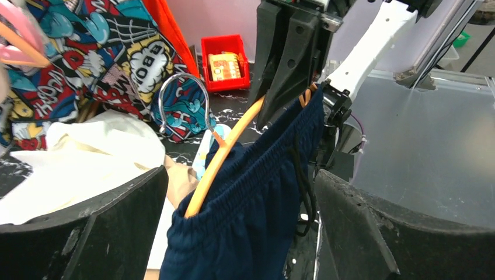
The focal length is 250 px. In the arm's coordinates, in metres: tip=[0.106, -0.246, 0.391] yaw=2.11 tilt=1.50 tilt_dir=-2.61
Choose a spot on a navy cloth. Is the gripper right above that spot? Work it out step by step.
Navy cloth: at (229, 243)
Spot straight below the gripper: (239, 230)
Error right in the picture ≈ -0.009 m
Error up in the picture ≈ -0.012 m
Picture right, in the arm's axes = (cos(yaw), sin(yaw)) = (cos(2.11), sin(2.11)) = (-0.513, 0.858)
Picture up, in the arm's axes = (-sin(yaw), cos(yaw)) = (-0.858, -0.513)
Move = error right · picture right + error up · picture up = -0.009 · (-0.513, 0.858) + (-0.012) · (-0.858, -0.513) = (0.015, -0.002) m
Target = tip + move = (0.106, -0.246) + (0.015, -0.002) = (0.121, -0.248) m
Length of the move = √(0.015² + (-0.002)²) = 0.015 m
Lined up (within 0.02 m)? 0.015 < 0.02, so yes
